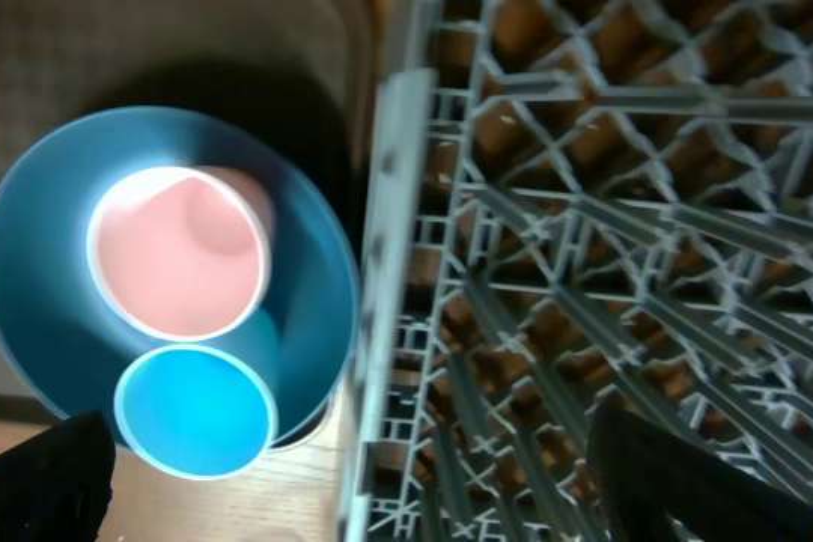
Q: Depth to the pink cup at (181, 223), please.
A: 27.4 cm
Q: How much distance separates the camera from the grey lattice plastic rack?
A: 28.0 cm
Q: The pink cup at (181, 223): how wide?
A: 7.7 cm
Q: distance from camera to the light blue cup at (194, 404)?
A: 27.3 cm
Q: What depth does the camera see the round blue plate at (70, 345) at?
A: 29.5 cm
